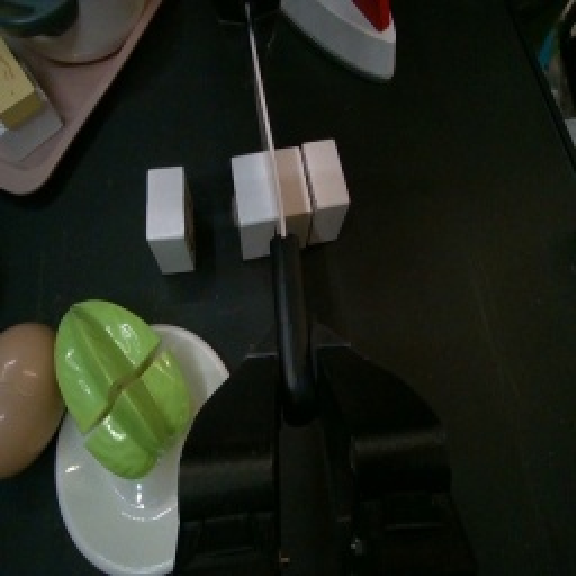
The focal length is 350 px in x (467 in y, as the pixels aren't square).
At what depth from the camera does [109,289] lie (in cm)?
21.0

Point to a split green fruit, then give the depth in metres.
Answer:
(118, 379), 0.159 metres

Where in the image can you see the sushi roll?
(289, 192)

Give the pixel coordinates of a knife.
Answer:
(280, 293)

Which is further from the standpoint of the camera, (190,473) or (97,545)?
(97,545)

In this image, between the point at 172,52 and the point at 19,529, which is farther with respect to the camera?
the point at 172,52

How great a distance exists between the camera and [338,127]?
25.2 cm

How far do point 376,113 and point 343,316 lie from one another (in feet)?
0.396

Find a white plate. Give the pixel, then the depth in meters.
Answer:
[91,484], 0.175 meters

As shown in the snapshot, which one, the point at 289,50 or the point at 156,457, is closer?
the point at 156,457

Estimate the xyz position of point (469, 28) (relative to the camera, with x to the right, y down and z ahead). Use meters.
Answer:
(0.147, -0.161, 0.285)

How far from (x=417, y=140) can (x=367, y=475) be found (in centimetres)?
22.6

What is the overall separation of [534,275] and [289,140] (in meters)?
0.178

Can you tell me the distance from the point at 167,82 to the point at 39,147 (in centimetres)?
9.1

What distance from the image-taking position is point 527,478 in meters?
0.198

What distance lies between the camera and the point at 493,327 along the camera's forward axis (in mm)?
220

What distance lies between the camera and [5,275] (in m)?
0.208

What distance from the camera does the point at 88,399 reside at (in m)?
0.158

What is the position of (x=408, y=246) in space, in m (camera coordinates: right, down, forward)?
(0.078, -0.022, 0.230)

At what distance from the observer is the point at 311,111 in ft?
0.832

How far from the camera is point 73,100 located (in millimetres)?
242
